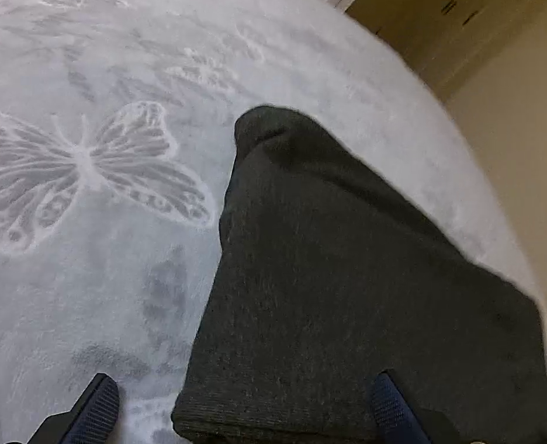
Q1. Is the point at [226, 141] nearer to the point the photo was taken from than the point at [478, 241]?
(a) Yes
(b) No
A1. (a) Yes

Q2. Is the point at [313, 294] nearer to the point the photo was taken from than the point at [215, 105]?
(a) No
(b) Yes
A2. (b) Yes

Q3. Is the point at [193, 397] nearer to the point the photo was taken from than the point at [319, 388]?
(a) Yes
(b) No
A3. (a) Yes

